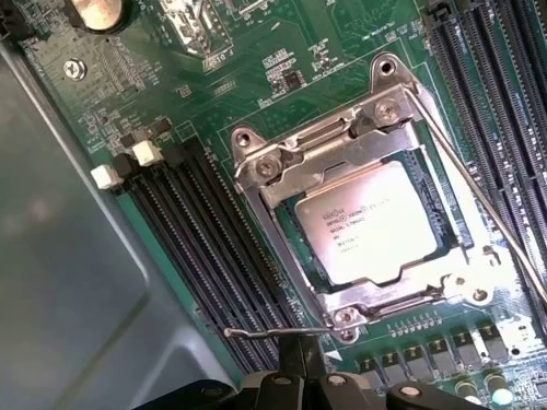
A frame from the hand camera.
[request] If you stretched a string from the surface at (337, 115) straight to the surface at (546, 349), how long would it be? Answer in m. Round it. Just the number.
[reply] 0.13
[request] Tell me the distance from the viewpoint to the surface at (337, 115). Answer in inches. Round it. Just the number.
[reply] 6
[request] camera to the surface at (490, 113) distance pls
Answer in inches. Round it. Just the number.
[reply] 6
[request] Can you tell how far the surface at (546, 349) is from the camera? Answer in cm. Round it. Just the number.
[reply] 17
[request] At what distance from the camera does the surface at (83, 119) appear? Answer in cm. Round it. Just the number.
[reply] 17
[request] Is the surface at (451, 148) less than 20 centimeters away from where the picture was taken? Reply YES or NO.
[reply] YES
